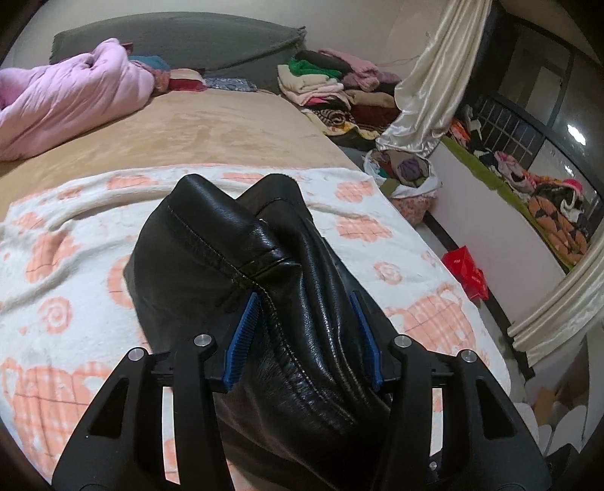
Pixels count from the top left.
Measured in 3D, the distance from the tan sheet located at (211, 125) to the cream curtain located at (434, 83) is 61 inches.
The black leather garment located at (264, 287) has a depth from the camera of 4 inches.
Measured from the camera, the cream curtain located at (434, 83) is 48 inches away.
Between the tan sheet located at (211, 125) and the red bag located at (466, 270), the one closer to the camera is the tan sheet.
